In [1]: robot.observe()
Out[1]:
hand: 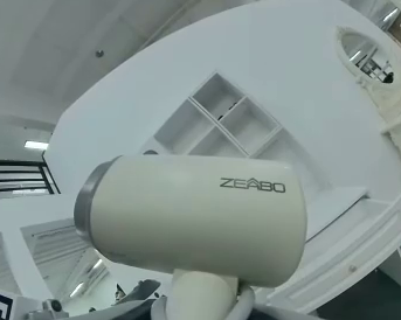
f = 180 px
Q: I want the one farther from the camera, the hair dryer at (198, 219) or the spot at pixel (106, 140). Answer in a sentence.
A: Of the pair the hair dryer at (198, 219) and the spot at pixel (106, 140), the one farther out is the spot at pixel (106, 140).
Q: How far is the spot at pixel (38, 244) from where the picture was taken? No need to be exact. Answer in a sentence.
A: In this image, the depth of the spot at pixel (38, 244) is roughly 175 centimetres.
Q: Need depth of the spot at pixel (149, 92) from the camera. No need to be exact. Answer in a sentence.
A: The depth of the spot at pixel (149, 92) is 182 centimetres.
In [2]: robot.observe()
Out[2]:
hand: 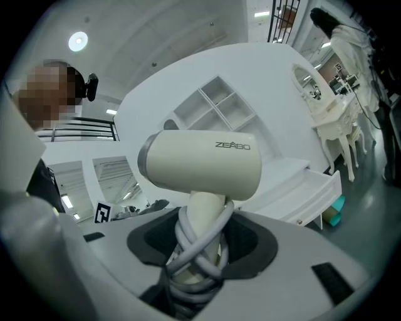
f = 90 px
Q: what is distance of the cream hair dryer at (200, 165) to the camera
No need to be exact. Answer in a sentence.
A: The depth of the cream hair dryer at (200, 165) is 8 centimetres.
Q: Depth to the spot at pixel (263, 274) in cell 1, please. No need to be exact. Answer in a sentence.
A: The spot at pixel (263, 274) in cell 1 lies at roughly 7 centimetres from the camera.
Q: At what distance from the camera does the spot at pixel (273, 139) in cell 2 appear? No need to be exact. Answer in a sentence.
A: Measured from the camera, the spot at pixel (273, 139) in cell 2 is 79 centimetres away.
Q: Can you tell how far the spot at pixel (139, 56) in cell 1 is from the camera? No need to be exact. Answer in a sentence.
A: The spot at pixel (139, 56) in cell 1 is at a depth of 197 centimetres.
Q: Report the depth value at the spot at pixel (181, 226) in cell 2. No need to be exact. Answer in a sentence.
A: The spot at pixel (181, 226) in cell 2 is at a depth of 8 centimetres.
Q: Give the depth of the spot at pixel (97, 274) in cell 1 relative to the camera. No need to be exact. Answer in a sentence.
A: The spot at pixel (97, 274) in cell 1 is at a depth of 402 centimetres.
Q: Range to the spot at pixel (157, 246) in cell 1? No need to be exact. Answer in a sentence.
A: Seen from the camera, the spot at pixel (157, 246) in cell 1 lies at a depth of 8 centimetres.
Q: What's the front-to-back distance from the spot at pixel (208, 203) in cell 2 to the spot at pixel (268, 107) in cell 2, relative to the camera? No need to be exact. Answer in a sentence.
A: Depth-wise, the spot at pixel (268, 107) in cell 2 exceeds the spot at pixel (208, 203) in cell 2 by 70 centimetres.
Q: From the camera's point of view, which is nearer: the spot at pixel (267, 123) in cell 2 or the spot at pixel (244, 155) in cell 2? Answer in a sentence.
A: Of the spot at pixel (267, 123) in cell 2 and the spot at pixel (244, 155) in cell 2, the camera is closer to the spot at pixel (244, 155) in cell 2.
